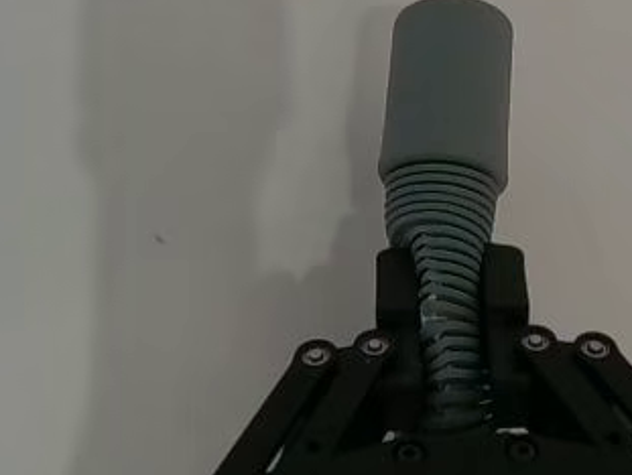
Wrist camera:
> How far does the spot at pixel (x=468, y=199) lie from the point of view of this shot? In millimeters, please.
165 mm
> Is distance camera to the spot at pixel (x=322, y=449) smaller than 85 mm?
no
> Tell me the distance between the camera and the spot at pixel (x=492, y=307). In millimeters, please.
156 mm
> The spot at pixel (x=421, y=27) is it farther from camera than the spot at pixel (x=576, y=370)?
yes
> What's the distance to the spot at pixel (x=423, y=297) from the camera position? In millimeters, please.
161 mm
